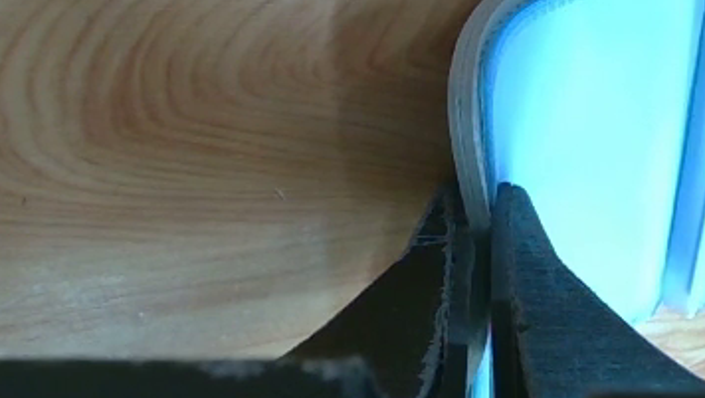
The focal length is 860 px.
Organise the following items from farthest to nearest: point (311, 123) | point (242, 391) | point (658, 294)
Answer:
point (658, 294) → point (311, 123) → point (242, 391)

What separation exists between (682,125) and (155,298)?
0.334 ft

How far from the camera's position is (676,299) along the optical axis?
0.193 metres

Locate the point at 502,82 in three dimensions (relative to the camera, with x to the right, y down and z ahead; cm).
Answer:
(2.4, -1.9, 13.5)

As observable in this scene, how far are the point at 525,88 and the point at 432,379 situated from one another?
76mm

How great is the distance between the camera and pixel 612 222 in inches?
6.60

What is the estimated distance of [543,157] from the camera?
0.485 feet

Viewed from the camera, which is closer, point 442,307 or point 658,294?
point 442,307

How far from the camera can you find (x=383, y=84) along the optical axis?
0.130 meters

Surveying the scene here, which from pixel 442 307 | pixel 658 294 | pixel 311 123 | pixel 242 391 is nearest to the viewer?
pixel 242 391

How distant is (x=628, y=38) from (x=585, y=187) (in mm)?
30

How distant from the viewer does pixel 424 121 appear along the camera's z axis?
13.9cm

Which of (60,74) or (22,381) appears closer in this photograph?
(22,381)

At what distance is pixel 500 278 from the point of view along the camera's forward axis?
0.101 metres

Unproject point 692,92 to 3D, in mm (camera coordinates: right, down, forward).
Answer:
(66, -21, 159)

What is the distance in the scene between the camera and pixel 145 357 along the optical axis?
138 millimetres

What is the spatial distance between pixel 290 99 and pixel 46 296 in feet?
0.135

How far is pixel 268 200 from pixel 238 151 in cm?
1.1

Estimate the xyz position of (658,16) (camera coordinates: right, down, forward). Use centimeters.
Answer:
(5.4, -3.2, 14.4)

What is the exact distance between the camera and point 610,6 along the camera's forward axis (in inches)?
5.40

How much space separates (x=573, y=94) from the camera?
0.144m

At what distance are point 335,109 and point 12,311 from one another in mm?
50

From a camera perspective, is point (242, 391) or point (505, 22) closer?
point (242, 391)
